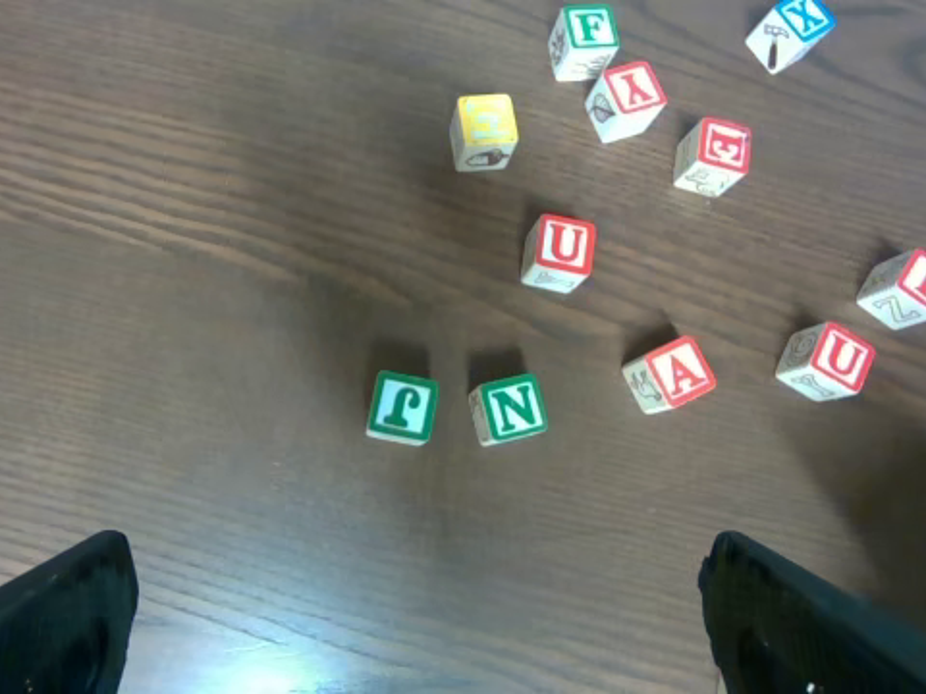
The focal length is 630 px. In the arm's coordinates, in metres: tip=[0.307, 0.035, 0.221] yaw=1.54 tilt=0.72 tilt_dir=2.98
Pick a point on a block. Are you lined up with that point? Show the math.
Block: at (913, 286)
Spot straight below the gripper: (358, 529)
Error right in the image ≈ 0.301 m
Error up in the image ≈ 0.131 m
Image right, in the arm's axes = (cos(yaw), sin(yaw)) = (cos(1.54), sin(1.54)) = (0.031, 1.000)
Image up, in the arm's axes = (-sin(yaw), cos(yaw)) = (-1.000, 0.031)
Move = error right * image right + error up * image up = 0.301 * (0.031, 1.000) + 0.131 * (-1.000, 0.031) = (-0.122, 0.305) m
Goal = tip + move = (0.307, 0.035) + (-0.122, 0.305) = (0.185, 0.340) m
Length of the move = sqrt((-0.122)^2 + 0.305^2) = 0.328 m
Lined up (within 0.02 m)? 0.328 >= 0.02, so no
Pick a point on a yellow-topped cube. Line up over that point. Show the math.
Yellow-topped cube: at (483, 133)
Spot straight below the gripper: (358, 529)
Error right in the image ≈ 0.061 m
Error up in the image ≈ 0.209 m
Image right, in the arm's axes = (cos(yaw), sin(yaw)) = (cos(1.54), sin(1.54)) = (0.031, 1.000)
Image up, in the arm's axes = (-sin(yaw), cos(yaw)) = (-1.000, 0.031)
Move = error right * image right + error up * image up = 0.061 * (0.031, 1.000) + 0.209 * (-1.000, 0.031) = (-0.207, 0.067) m
Goal = tip + move = (0.307, 0.035) + (-0.207, 0.067) = (0.100, 0.102) m
Length of the move = sqrt((-0.207)^2 + 0.067^2) = 0.218 m
Already lined up (within 0.02 m)? 0.218 >= 0.02, so no
